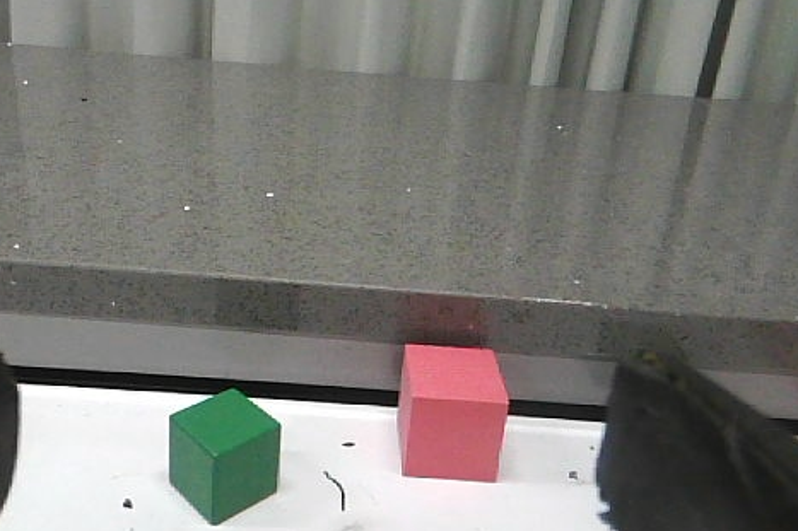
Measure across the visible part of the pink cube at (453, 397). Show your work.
Actual size ≈ 8.0 cm
Opposite edges: (448, 476), (457, 349)
Size in the image = √((457 − 448)² + (476 − 349)²) = 127 px
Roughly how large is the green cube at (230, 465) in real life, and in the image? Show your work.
Actual size ≈ 6.5 cm
Opposite edges: (200, 404), (251, 505)
Size in the image = √((251 − 200)² + (505 − 404)²) = 113 px
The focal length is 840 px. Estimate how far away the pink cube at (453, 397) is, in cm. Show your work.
Distance from the camera = focal length × actual size ÷ size in the image = 840 × 8.0 ÷ 127 = 52.9 cm
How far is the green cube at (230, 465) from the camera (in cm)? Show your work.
Distance from the camera = focal length × actual size ÷ size in the image = 840 × 6.5 ÷ 113 = 48.3 cm
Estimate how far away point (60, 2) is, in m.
1.125
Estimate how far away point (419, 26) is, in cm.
115.9
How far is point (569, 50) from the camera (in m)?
1.169
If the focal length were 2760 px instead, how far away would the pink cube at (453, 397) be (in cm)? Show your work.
Distance from the camera = focal length × actual size ÷ size in the image = 2760 × 8.0 ÷ 127 = 173.9 cm
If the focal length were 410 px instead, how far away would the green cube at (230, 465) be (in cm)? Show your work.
Distance from the camera = focal length × actual size ÷ size in the image = 410 × 6.5 ÷ 113 = 23.6 cm
